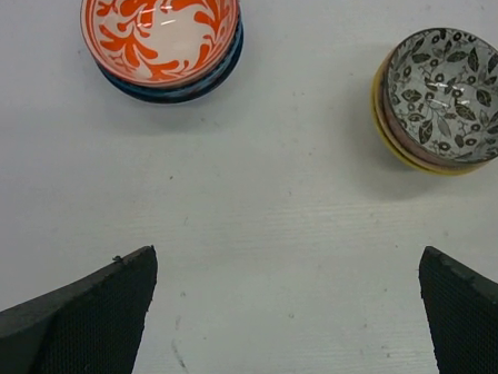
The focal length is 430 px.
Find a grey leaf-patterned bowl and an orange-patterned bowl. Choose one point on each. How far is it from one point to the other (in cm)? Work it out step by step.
Grey leaf-patterned bowl: pixel (454, 92), depth ≈ 38.8 cm
Orange-patterned bowl: pixel (160, 3), depth ≈ 35.7 cm
Offset in the image plane ≈ 26.2 cm
Depth offset = 38.8 - 35.7 = 3.1 cm
Straight-line distance = √(offset in the image plane² + depth offset²) = √(26.2² + 3.1²) = 26.4 cm
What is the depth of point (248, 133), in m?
0.394
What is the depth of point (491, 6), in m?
0.454
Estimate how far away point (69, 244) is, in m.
0.358
